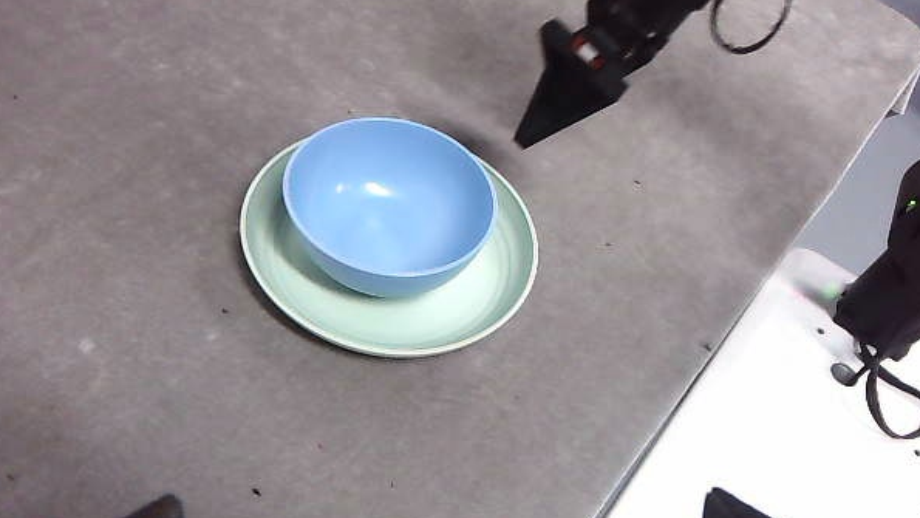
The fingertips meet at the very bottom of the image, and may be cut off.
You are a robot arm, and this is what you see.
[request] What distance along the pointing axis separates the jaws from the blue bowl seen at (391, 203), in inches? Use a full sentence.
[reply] Ignoring sideways offset, the blue bowl seen at (391, 203) is ahead of the fingertips along the approach axis by 16.0in.
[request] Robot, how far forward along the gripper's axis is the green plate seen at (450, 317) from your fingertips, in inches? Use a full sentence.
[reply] The forward distance from the fingertips along the gripper's axis to the green plate seen at (450, 317) is 13.3in.
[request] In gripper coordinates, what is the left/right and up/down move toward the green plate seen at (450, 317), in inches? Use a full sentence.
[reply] The in-plane displacement from the gripper axis to the green plate seen at (450, 317) amounts to 0.1in right and 3.0in down.
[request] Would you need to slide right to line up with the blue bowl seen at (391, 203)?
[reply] No.
